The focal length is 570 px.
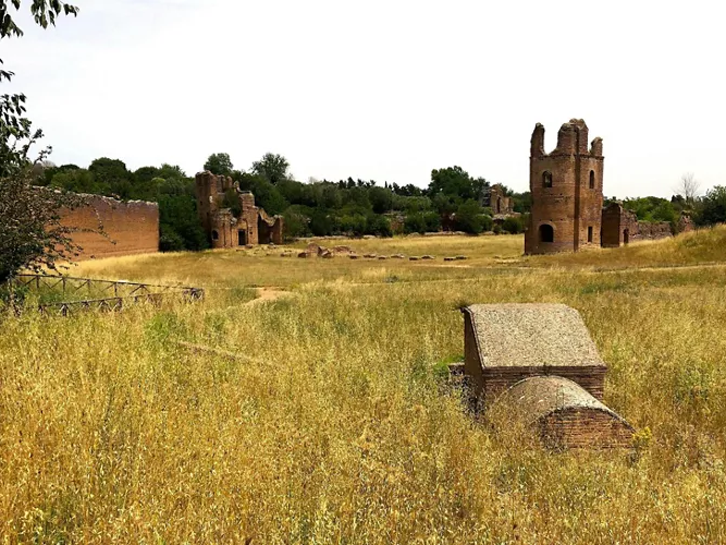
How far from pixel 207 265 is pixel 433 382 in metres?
28.3

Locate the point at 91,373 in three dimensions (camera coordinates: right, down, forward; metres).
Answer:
(-2.25, 0.84, 4.93)

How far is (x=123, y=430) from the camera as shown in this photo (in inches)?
145

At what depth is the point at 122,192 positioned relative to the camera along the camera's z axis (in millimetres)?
67257

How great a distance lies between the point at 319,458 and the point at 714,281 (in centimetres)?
1735

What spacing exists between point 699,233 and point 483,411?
100.0 feet

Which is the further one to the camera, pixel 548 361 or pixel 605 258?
pixel 605 258

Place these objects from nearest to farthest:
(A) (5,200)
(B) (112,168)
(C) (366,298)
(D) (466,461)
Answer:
(D) (466,461) → (A) (5,200) → (C) (366,298) → (B) (112,168)

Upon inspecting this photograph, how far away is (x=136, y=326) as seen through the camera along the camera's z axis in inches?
287

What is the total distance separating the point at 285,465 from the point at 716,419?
405 centimetres

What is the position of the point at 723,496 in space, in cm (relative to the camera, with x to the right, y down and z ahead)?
(223, 139, 342)

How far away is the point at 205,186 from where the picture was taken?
52.7 m

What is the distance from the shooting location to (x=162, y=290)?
1606 centimetres

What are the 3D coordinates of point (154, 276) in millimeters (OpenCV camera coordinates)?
(-9113, 167, 25750)

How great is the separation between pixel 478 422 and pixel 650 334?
14.4 feet

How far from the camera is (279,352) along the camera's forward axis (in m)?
6.92

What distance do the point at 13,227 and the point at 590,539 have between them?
841 cm

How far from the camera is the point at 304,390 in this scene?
5.14m

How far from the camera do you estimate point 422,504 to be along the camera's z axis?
323cm

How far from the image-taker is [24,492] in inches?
112

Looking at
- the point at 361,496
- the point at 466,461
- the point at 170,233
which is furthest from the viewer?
the point at 170,233

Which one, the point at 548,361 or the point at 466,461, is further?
the point at 548,361

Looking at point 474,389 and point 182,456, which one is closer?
point 182,456
